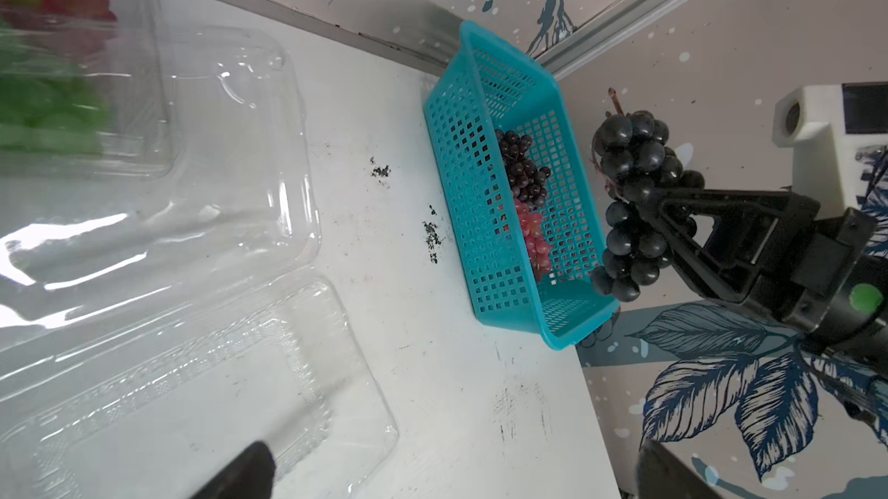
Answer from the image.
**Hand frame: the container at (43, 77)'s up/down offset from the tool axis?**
up: 7.6 cm

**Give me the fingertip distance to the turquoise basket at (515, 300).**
31.0 cm

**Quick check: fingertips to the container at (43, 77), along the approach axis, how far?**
12.3 cm

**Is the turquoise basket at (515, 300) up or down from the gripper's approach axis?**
down

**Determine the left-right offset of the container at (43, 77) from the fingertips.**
left: 18.8 cm

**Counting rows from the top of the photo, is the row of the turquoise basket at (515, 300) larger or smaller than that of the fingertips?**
smaller

